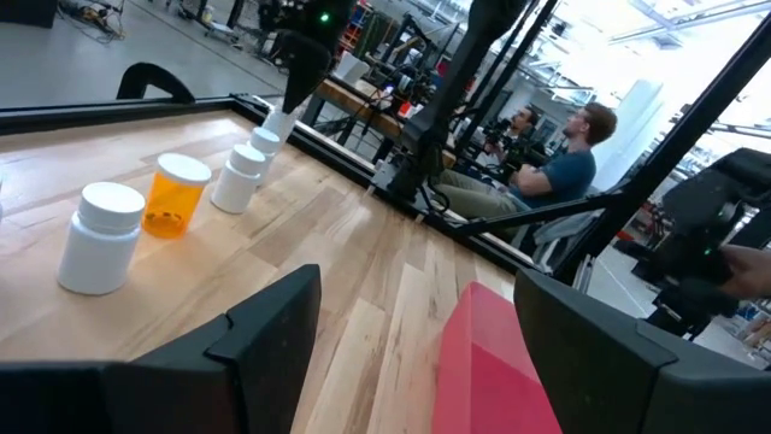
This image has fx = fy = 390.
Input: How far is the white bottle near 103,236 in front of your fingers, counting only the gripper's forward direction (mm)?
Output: 132 millimeters more.
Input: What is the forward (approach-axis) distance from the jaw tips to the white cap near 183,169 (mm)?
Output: Approx. 236 millimeters.
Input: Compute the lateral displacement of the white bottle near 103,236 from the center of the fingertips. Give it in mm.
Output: Around 193 millimeters left.
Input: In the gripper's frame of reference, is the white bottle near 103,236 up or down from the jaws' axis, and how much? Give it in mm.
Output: Go 39 millimeters down.
